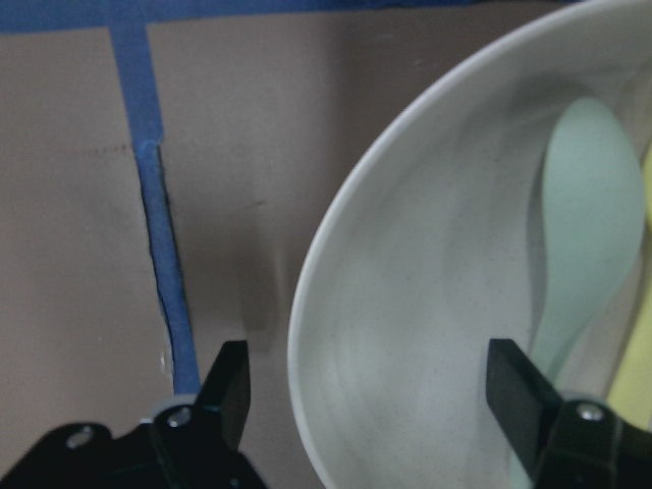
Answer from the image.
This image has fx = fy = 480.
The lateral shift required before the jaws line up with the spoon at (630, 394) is 3.7 in to the right.
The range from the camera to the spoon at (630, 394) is 6.6 in.
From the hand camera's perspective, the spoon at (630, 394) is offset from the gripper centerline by 0.7 in down.
